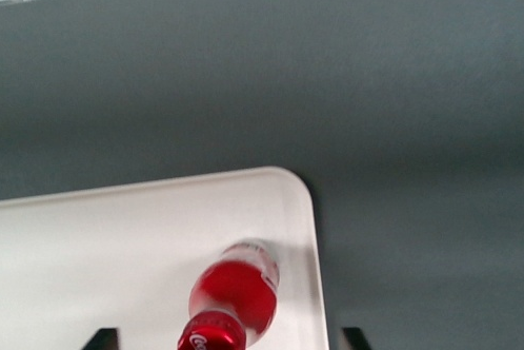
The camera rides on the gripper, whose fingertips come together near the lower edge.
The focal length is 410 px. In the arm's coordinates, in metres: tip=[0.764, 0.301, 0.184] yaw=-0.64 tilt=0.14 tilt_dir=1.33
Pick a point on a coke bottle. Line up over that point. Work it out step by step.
Coke bottle: at (227, 309)
Spot straight below the gripper: (245, 285)
Error right in the image ≈ -0.008 m
Error up in the image ≈ -0.007 m
Image right, in the arm's axes = (cos(yaw), sin(yaw)) = (cos(-0.64), sin(-0.64)) = (0.802, -0.597)
Image up, in the arm's axes = (-sin(yaw), cos(yaw)) = (0.597, 0.802)
Move = error right × image right + error up × image up = -0.008 × (0.802, -0.597) + (-0.007) × (0.597, 0.802) = (-0.011, -0.001) m
Target = tip + move = (0.764, 0.301) + (-0.011, -0.001) = (0.753, 0.300) m
Distance to move = √((-0.011)² + (-0.001)²) = 0.011 m
Lined up before moving (within 0.02 m)? 0.011 < 0.02, so yes
